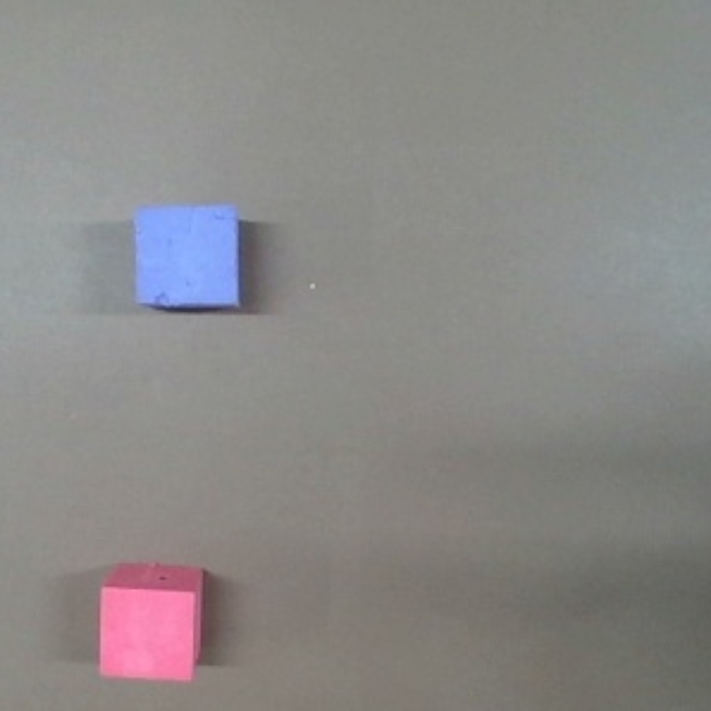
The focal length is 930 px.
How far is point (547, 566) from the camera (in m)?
0.634
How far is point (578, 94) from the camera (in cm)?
60.2
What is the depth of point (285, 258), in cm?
61.8
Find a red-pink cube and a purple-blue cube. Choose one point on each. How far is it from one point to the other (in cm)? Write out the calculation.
Red-pink cube: at (151, 602), depth ≈ 58.6 cm
Purple-blue cube: at (187, 244), depth ≈ 56.3 cm
Offset in the image plane ≈ 22.3 cm
Depth offset = 58.6 − 56.3 = 2.3 cm
Distance = √(offset in the image plane² + depth offset²) = √(22.3² + 2.3²) = 22.4 cm
